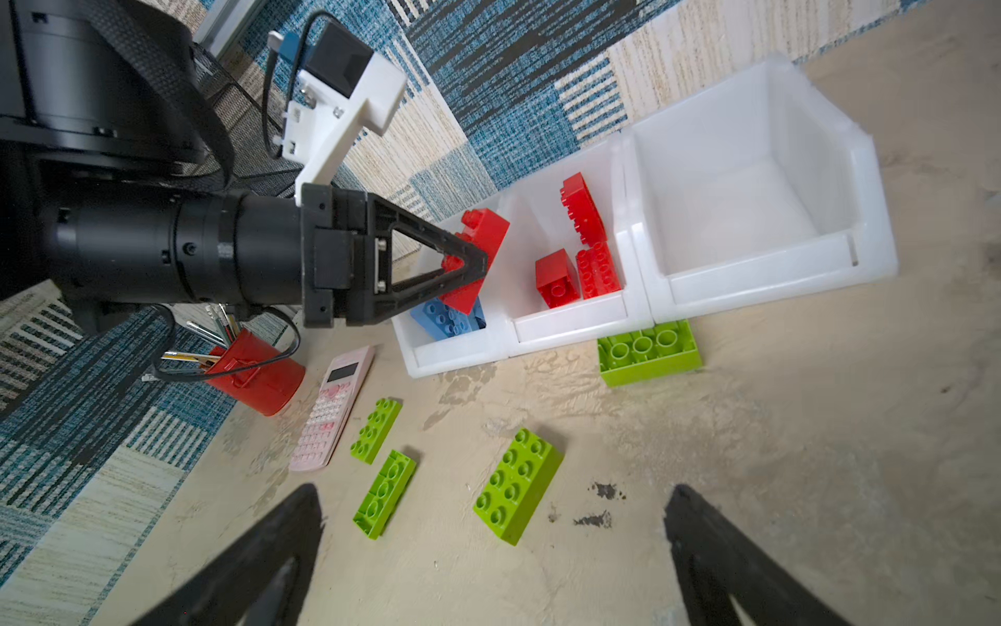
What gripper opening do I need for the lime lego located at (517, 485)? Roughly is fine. approx. 4 centimetres
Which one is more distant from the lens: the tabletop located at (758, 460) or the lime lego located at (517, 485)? the lime lego
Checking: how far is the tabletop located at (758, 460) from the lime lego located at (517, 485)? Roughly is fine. approx. 14 centimetres
